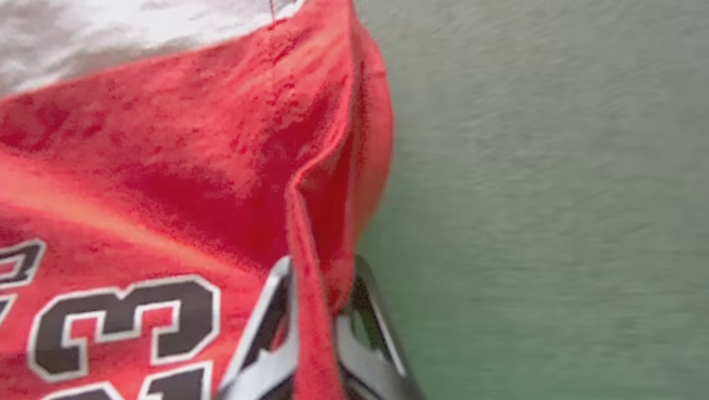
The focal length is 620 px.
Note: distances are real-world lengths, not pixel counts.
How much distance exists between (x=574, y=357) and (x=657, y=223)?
4.2 cm

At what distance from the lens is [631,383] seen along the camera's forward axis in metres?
0.137

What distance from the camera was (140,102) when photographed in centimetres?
15.9

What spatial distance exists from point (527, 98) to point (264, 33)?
0.074 meters

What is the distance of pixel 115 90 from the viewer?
161 millimetres

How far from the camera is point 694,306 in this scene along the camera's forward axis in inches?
5.73

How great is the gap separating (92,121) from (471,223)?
0.331ft

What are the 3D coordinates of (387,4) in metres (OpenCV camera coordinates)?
(0.010, -0.060, 0.191)

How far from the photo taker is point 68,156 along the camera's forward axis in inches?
6.05

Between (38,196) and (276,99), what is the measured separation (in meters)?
0.062

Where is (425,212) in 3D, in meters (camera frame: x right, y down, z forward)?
(0.017, 0.003, 0.155)

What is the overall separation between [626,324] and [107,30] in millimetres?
156

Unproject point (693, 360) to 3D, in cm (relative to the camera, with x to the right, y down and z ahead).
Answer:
(7.4, 3.5, 13.9)

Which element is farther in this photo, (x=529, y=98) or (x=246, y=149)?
(x=529, y=98)

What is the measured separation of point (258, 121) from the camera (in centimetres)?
14.9

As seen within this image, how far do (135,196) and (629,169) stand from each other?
0.408ft

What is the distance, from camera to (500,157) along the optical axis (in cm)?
16.4

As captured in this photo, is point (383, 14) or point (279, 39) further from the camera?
point (383, 14)

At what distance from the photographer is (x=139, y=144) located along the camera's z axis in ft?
0.503

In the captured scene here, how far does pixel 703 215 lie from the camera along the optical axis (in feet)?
0.516
